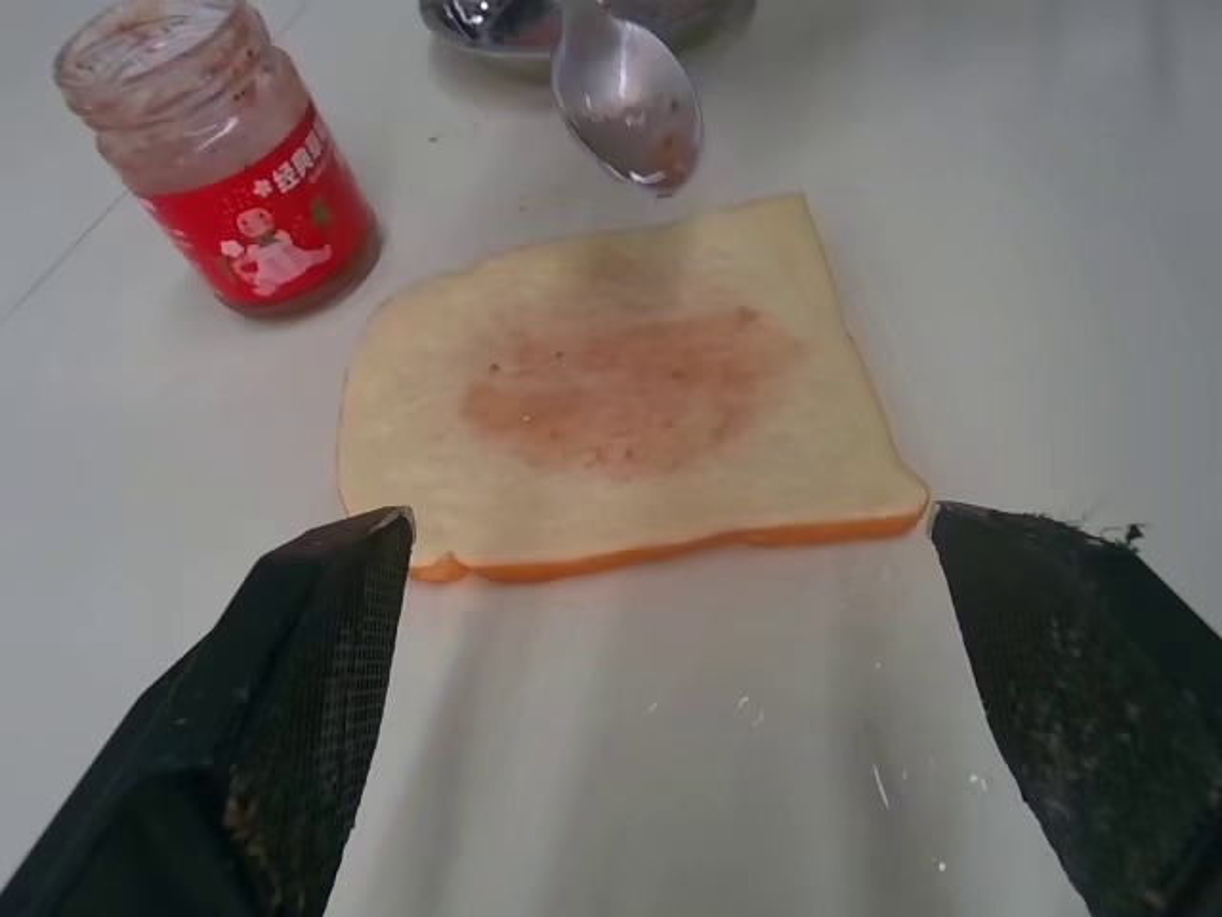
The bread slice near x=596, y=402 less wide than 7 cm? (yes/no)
no
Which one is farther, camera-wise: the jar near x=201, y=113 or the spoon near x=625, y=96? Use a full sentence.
From the camera's viewpoint, the farther of the jar near x=201, y=113 and the spoon near x=625, y=96 is the jar.
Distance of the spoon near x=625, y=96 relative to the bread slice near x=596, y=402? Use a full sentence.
The distance from the bread slice near x=596, y=402 to the spoon near x=625, y=96 is 6.9 cm.
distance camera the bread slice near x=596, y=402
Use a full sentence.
The camera is separated from the bread slice near x=596, y=402 by 18.7 cm.
